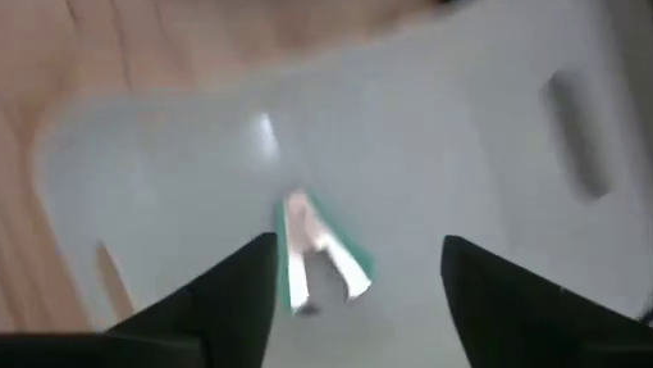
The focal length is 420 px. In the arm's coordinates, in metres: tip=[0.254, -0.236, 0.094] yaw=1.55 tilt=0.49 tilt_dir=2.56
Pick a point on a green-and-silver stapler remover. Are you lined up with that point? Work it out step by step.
Green-and-silver stapler remover: at (300, 227)
Where the gripper would land: (290, 228)
Offset right in the image ~ 0.005 m
Offset up in the image ~ 0.000 m
Image right, in the arm's axes = (cos(yaw), sin(yaw)) = (cos(1.55), sin(1.55)) = (0.021, 1.000)
Image up, in the arm's axes = (-sin(yaw), cos(yaw)) = (-1.000, 0.021)
Move = offset right * image right + offset up * image up = 0.005 * (0.021, 1.000) + 0.000 * (-1.000, 0.021) = (0.000, 0.005) m
Goal = tip + move = (0.254, -0.236) + (0.000, 0.005) = (0.254, -0.231) m
Distance to move = sqrt(0.000**2 + 0.005**2) = 0.005 m
Lined up (within 0.02 m)? 0.005 < 0.02, so yes
